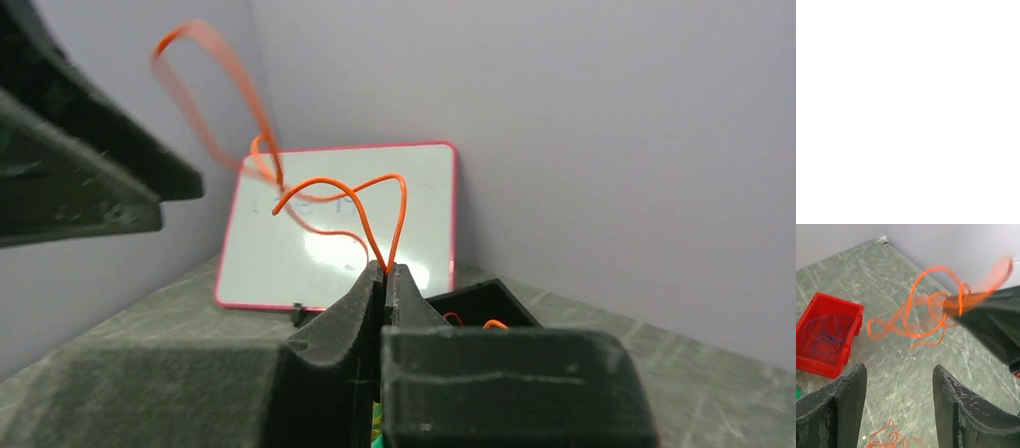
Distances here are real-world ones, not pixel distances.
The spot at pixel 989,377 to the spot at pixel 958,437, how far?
62.7 cm
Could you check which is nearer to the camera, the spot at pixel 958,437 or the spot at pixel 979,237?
The spot at pixel 958,437
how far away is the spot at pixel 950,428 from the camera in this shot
8.8 cm
